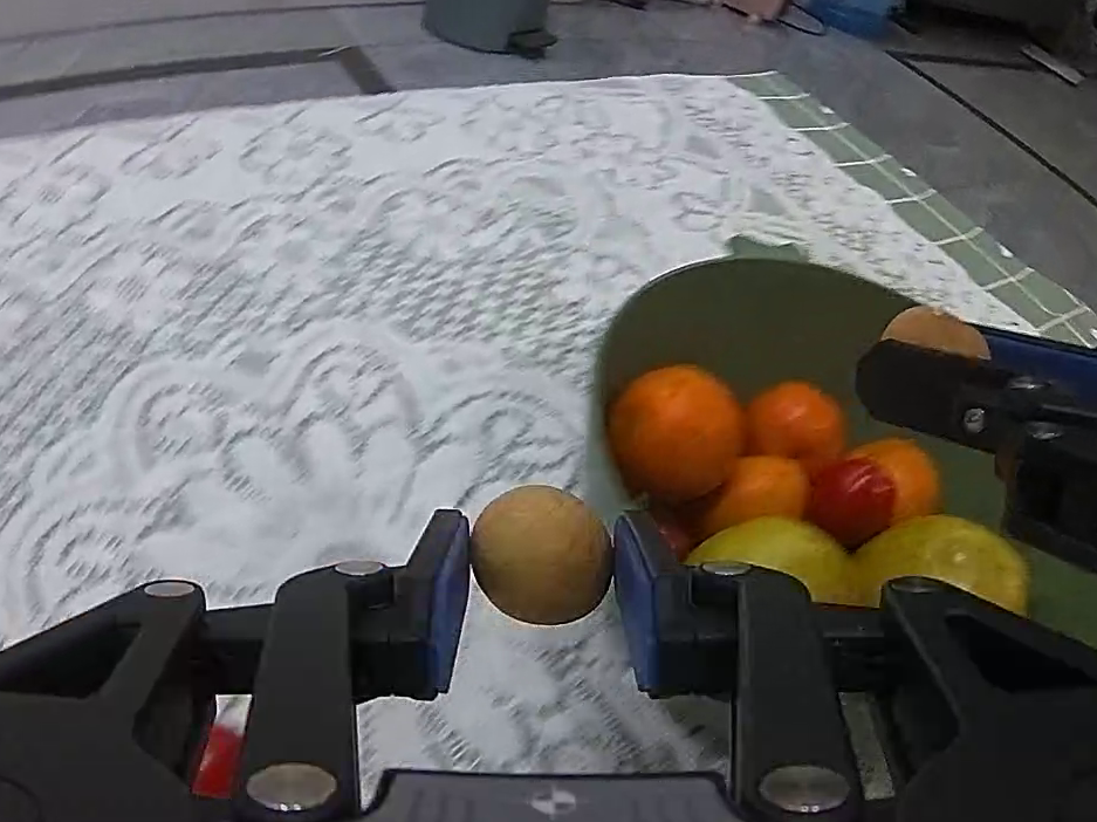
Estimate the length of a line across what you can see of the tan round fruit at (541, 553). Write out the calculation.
Real size ~ 2.5 cm
Edge pixels: (541, 485), (541, 625)
Size in the image = 625 - 485 = 140 px
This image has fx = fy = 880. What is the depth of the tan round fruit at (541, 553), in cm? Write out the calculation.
Depth = focal length * real size / size in the image = 880 * 2.5 / 140 = 15.7 cm
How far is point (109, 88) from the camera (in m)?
1.290
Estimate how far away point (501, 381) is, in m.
0.371
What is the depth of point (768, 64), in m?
1.982
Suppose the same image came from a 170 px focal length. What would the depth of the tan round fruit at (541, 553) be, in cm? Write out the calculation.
Depth = focal length * real size / size in the image = 170 * 2.5 / 140 = 3.0 cm
